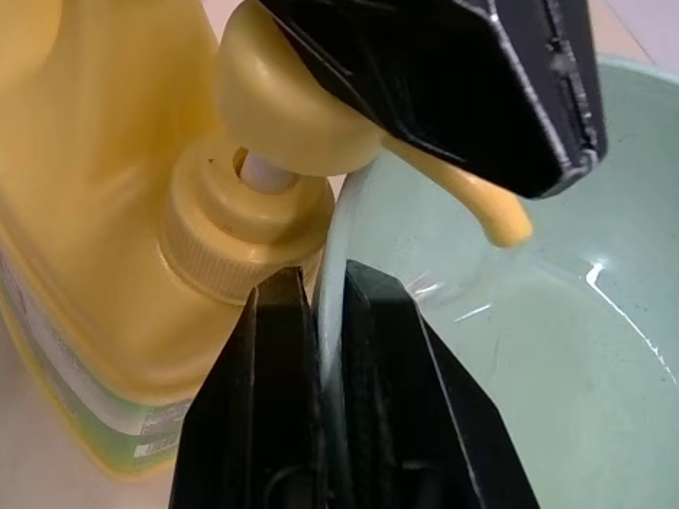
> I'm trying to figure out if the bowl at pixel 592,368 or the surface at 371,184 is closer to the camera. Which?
surface at 371,184
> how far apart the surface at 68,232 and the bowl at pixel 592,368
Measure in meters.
0.126
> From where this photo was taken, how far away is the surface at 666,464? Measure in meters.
0.138
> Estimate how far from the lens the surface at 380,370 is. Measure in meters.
0.068
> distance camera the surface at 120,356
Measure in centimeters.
11.5
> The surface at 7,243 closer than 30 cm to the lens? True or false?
True
